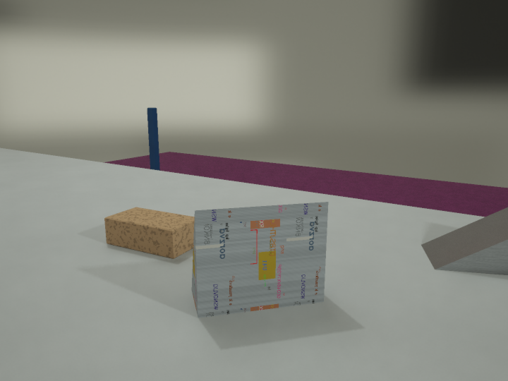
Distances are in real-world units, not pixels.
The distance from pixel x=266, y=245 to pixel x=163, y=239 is 111 millimeters.
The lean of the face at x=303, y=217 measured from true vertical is 0 deg.
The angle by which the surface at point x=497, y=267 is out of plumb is 0 deg.
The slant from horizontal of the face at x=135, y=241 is 90 deg.
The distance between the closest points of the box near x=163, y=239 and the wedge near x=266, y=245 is 54 millimeters.
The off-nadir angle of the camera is 77 deg.
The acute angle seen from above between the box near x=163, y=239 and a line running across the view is 27 deg.
